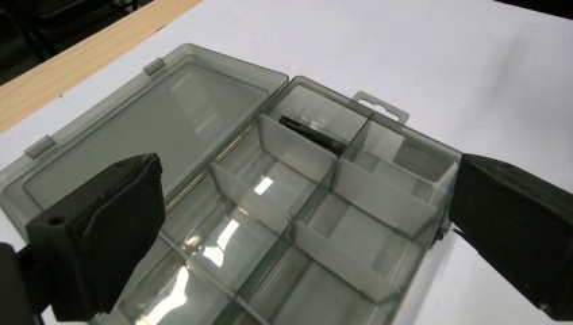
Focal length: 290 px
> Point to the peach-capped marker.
no peach-capped marker in this image
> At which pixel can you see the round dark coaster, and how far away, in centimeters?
not in the image
> From where this photo was taken, how far away is the lid at [149, 122] (centimeters)? A rough figure will do. Leave out the unit.
25
> Distance of pixel [437, 172] from the lens (centimeters)? A rough figure will do. Leave out the unit.
20
